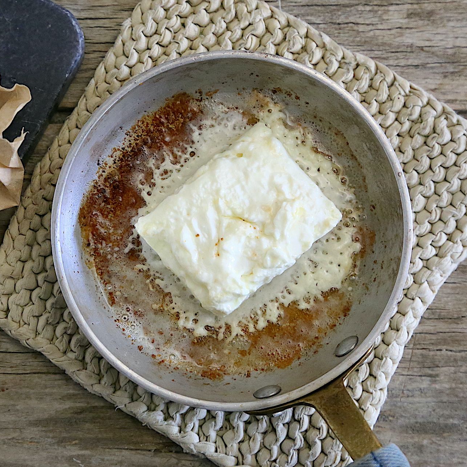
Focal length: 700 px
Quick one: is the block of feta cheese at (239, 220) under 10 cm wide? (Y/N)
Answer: Y
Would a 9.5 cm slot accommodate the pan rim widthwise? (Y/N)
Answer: N
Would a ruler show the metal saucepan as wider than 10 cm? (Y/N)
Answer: Y
